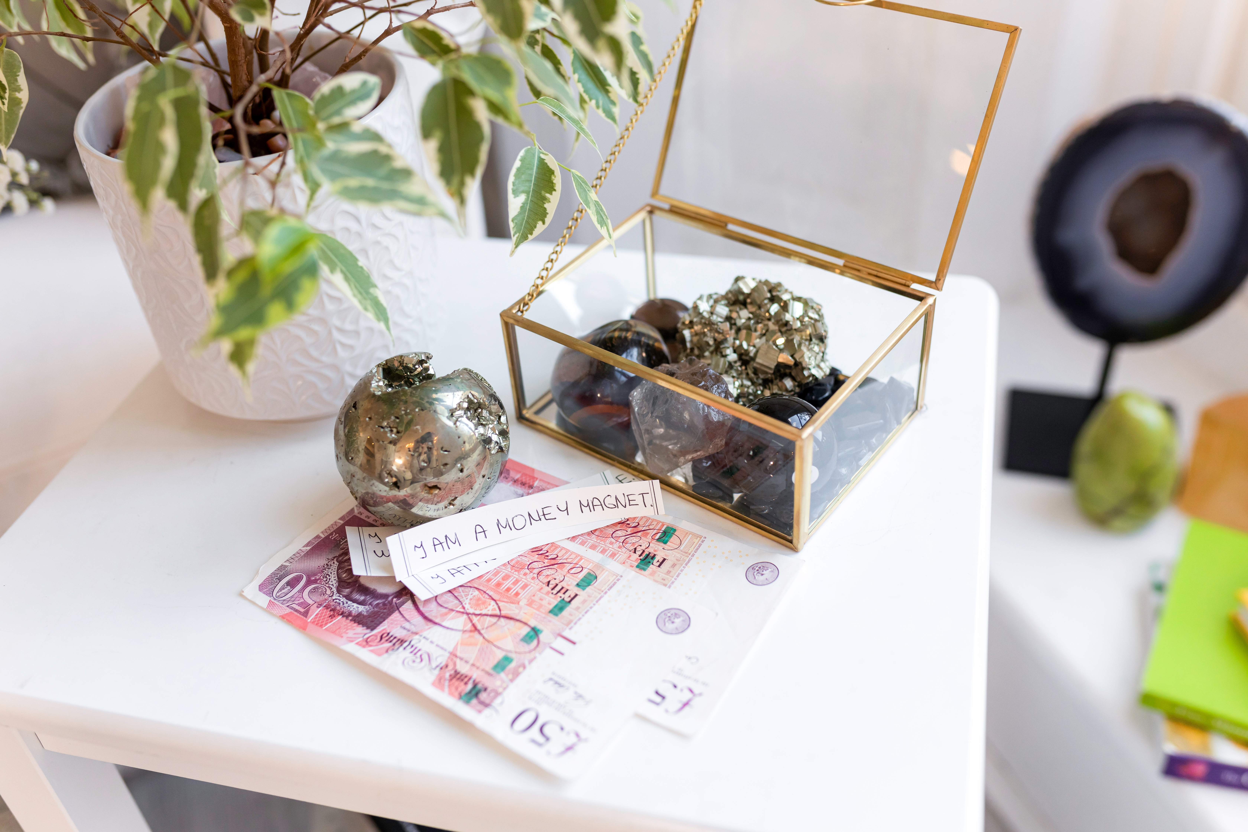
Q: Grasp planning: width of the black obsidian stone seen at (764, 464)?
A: 44mm
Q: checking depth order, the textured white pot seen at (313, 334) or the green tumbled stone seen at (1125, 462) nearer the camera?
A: the textured white pot
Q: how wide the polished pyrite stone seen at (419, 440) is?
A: 61mm
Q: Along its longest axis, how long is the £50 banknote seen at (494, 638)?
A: 143mm
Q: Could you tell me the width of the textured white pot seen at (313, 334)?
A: 147mm
